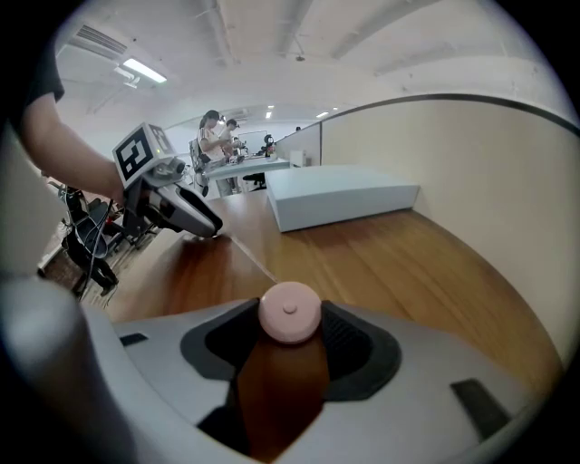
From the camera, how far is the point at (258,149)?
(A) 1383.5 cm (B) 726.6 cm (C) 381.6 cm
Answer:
(C)
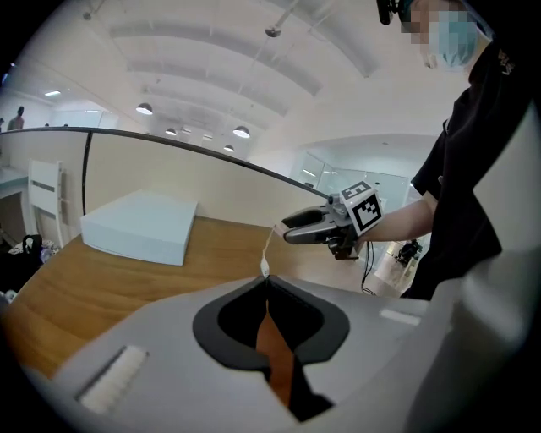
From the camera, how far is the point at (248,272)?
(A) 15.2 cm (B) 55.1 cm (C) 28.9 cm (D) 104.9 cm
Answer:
(C)
